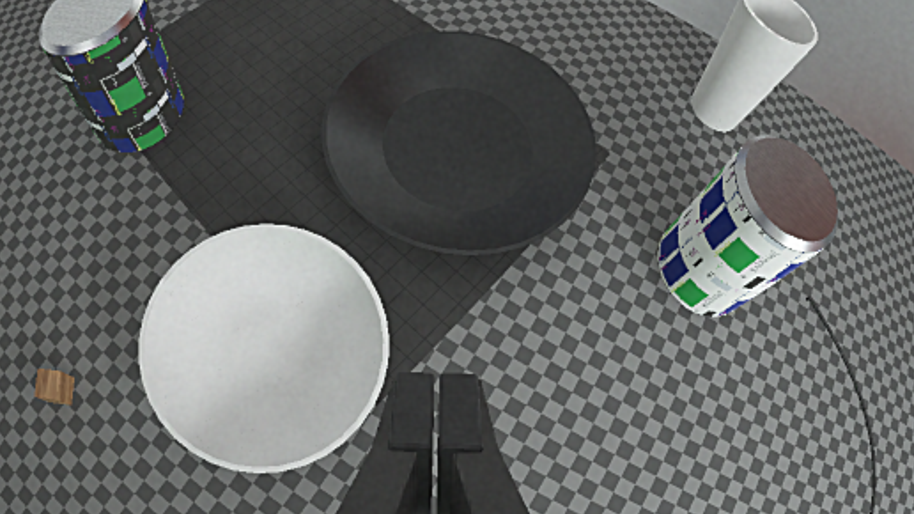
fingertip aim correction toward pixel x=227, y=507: 4.6 in left; 6.7 in down.
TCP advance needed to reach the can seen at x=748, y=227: 6.1 in.
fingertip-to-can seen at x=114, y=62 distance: 11.5 in.
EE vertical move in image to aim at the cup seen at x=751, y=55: Up.
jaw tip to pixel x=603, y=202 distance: 11.6 in.
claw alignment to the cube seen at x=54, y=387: 8.9 in left; 4.6 in down.
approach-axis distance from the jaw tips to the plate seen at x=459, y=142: 11.4 in.
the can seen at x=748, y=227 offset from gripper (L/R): 6.2 in right.
